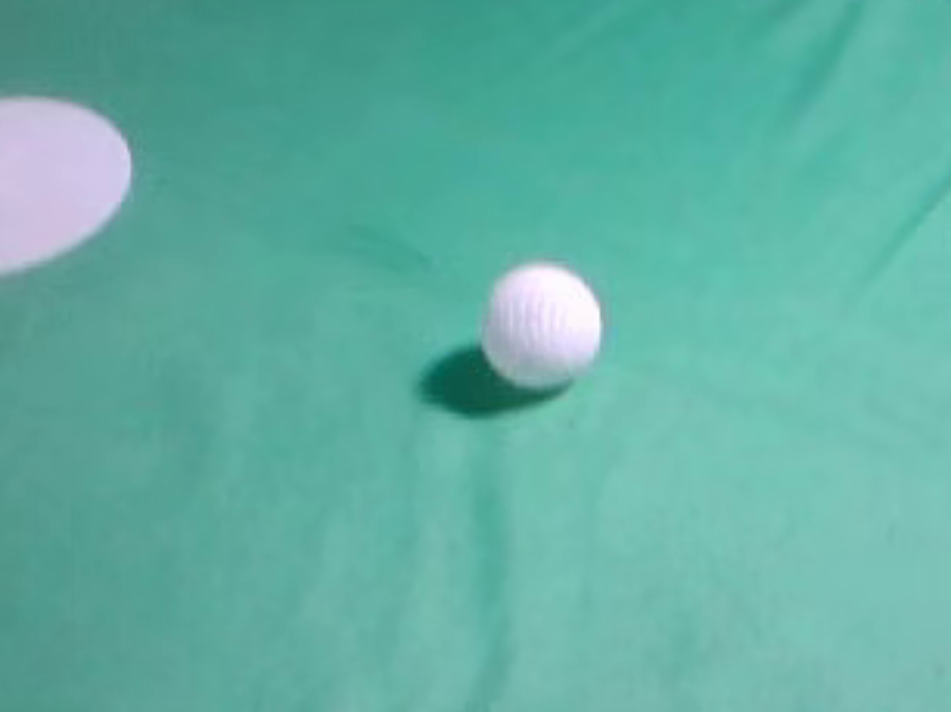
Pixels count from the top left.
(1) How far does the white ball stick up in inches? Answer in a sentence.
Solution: I'd say 1.5 inches.
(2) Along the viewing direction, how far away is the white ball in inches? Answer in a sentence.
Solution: That's 19.3 inches.
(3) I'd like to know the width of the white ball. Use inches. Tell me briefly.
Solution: Something like 1.6 inches.
